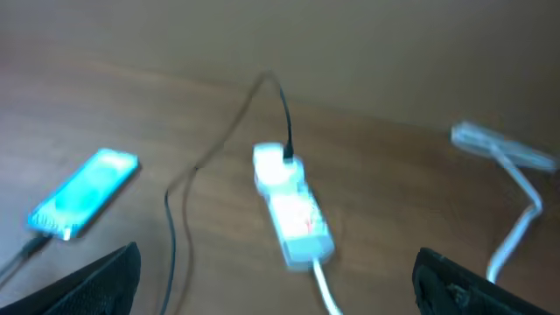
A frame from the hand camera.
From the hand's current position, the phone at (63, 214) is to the left.
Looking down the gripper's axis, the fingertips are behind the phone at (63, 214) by 0.218 m.
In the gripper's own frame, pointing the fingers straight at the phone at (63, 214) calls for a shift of 0.271 m left and 0.143 m down.
